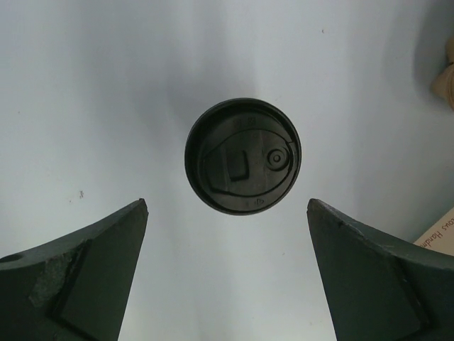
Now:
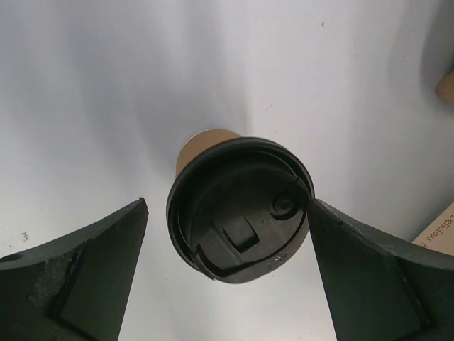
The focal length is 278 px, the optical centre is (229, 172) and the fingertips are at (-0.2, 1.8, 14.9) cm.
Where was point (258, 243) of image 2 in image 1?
[246, 180]
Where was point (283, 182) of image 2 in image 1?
[277, 141]
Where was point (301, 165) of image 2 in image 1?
[296, 132]
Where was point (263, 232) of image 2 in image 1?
[254, 171]
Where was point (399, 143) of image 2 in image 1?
[397, 136]
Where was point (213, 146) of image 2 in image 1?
[221, 104]
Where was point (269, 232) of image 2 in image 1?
[258, 174]
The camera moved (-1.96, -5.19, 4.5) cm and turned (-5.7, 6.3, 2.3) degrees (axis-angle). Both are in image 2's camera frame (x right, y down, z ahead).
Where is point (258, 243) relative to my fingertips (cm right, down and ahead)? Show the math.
Match in image 1: (246, 180)
Lens distortion: small
Without the rotation = (246, 180) rotated by (5.7, -6.3, -2.3) degrees = (215, 152)
Shift in y = 152 − 243 = -91 px
Pixels from centre = 152 − 172 = -20 px
Depth = (focal length × move down − pixels from centre × move ahead) ÷ shift = (278 × (-5.19) − (-20) × 4.5) ÷ (-91) = (-1442.82 − (-90)) ÷ (-91) = -1352.82 ÷ (-91) = 14.9 cm
Right of the camera = (x − centre x) × depth ÷ focal length = (258 − 229) × 14.9 ÷ 278 = 1.6 cm
Down from the camera = (y − centre y) × depth ÷ focal length = (243 − 172) × 14.9 ÷ 278 = 3.8 cm
Offset = (right, down, depth) − fingertips = (1.6, 3.8, 14.9) − (-0.2, 1.8, 14.9) = (1.8, 2.0, 0.0) cm
Is that point where the fingertips would close? maybe
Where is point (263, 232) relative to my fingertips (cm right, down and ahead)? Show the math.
Match in image 1: (254, 171)
Lens distortion: small
Without the rotation = (254, 171) rotated by (5.7, -6.3, -2.3) degrees = (223, 143)
Shift in y = 143 − 232 = -89 px
Pixels from centre = 143 − 172 = -29 px
Depth = (focal length × move down − pixels from centre × move ahead) ÷ shift = (278 × (-5.19) − (-29) × 4.5) ÷ (-89) = (-1442.82 − (-130.5)) ÷ (-89) = -1312.32 ÷ (-89) = 14.7 cm
Right of the camera = (x − centre x) × depth ÷ focal length = (263 − 229) × 14.7 ÷ 278 = 1.8 cm
Down from the camera = (y − centre y) × depth ÷ focal length = (232 − 172) × 14.7 ÷ 278 = 3.2 cm
Offset = (right, down, depth) − fingertips = (1.8, 3.2, 14.7) − (-0.2, 1.8, 14.9) = (2.0, 1.4, -0.2) cm
Is that point where the fingertips would close? yes
